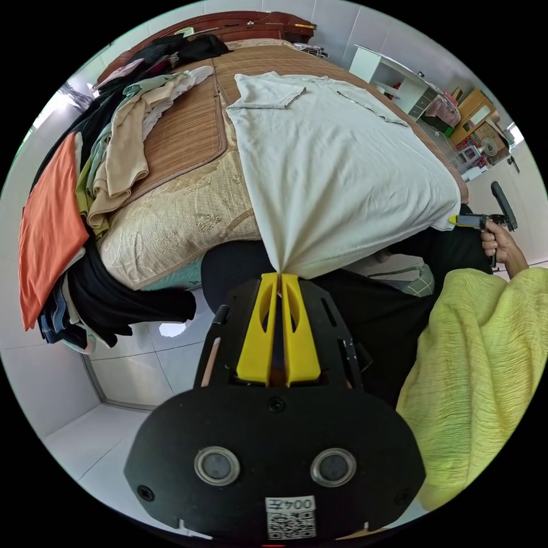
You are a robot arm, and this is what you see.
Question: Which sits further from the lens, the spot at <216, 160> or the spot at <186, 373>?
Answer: Farther: the spot at <186, 373>

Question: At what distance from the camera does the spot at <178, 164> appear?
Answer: That's 21.8 centimetres.

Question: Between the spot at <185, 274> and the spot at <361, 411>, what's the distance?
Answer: ~32.2 centimetres

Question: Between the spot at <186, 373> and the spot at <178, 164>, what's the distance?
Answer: Around 89.0 centimetres.

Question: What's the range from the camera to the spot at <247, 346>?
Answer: Roughly 7.1 centimetres from the viewpoint.

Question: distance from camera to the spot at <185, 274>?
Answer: I'd estimate 28.4 centimetres.

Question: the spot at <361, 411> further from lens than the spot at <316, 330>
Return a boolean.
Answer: false

